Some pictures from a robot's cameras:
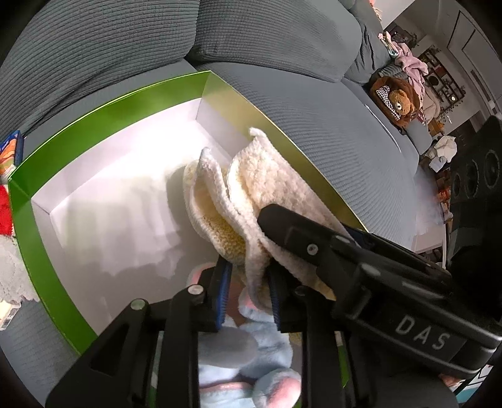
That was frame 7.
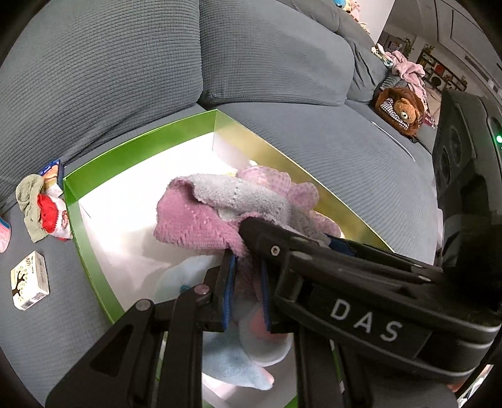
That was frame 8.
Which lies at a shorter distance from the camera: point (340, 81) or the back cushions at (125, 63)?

The back cushions at (125, 63)

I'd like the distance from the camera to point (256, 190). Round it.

11 centimetres

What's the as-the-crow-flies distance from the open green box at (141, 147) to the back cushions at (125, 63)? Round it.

18 centimetres

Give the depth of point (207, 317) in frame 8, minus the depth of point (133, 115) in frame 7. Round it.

-6 centimetres

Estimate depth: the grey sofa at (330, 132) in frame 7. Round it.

34 centimetres

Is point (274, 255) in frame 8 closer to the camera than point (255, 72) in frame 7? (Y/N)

Y

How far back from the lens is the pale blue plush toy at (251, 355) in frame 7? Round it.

6 centimetres

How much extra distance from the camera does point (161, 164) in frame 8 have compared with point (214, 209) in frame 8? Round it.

9 centimetres

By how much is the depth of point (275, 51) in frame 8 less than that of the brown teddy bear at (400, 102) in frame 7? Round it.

32 centimetres

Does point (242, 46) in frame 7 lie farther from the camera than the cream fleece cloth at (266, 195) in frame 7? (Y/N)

Y

